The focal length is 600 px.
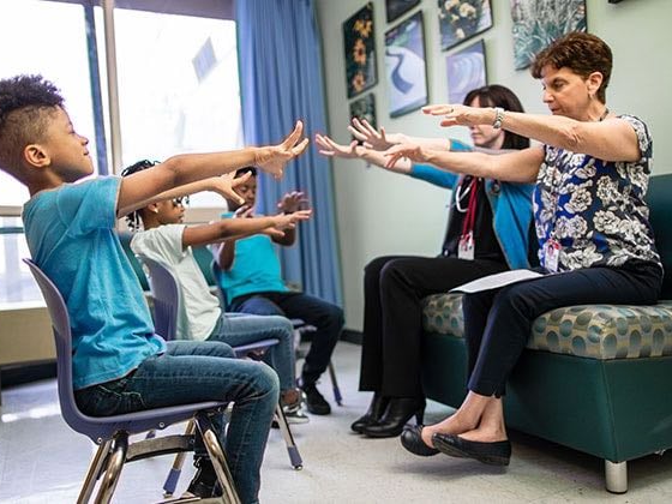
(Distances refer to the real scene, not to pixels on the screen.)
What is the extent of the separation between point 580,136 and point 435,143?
2.60 ft

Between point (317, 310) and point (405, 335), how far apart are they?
554 mm

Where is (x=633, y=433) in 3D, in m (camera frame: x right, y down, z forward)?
(0.73, 0.45, 1.50)

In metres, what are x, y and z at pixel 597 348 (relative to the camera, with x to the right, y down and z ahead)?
(0.63, 0.23, 1.46)

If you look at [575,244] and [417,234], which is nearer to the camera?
[575,244]

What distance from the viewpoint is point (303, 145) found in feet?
4.21

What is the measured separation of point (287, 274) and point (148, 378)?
295 centimetres

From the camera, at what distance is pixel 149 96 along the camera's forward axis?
12.7 feet

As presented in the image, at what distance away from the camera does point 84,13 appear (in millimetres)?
3705

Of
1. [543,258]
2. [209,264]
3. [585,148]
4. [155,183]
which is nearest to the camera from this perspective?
[155,183]

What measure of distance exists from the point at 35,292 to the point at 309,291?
167 cm

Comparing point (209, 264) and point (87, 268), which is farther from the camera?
point (209, 264)

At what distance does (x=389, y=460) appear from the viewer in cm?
184

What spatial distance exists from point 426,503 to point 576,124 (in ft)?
3.37

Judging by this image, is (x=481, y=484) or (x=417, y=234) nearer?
(x=481, y=484)

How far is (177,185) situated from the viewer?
1.11m

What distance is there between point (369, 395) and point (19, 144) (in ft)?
6.46

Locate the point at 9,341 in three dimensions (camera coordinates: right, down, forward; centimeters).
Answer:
(-162, 44, 296)

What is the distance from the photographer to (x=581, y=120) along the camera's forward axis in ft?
5.76

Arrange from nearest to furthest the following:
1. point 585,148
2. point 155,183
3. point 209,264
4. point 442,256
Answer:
point 155,183
point 585,148
point 442,256
point 209,264

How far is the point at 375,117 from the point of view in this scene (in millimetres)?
3719

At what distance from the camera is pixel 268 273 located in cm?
261

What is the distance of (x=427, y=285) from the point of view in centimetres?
209
